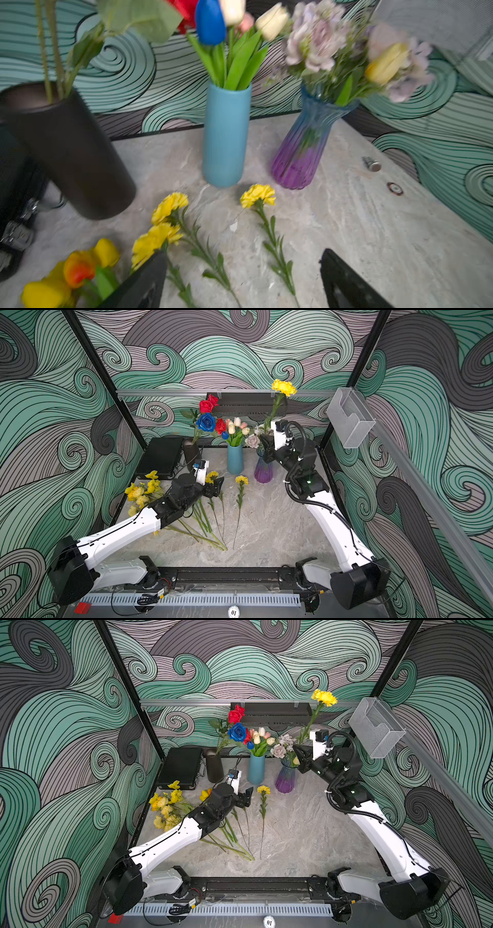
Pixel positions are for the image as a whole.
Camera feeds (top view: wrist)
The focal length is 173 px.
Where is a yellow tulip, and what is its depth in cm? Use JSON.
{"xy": [386, 62], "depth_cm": 21.6}
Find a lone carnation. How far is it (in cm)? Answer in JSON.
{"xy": [258, 194], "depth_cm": 35.7}
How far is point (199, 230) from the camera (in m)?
0.341
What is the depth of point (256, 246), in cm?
33.6
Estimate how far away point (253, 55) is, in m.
0.246
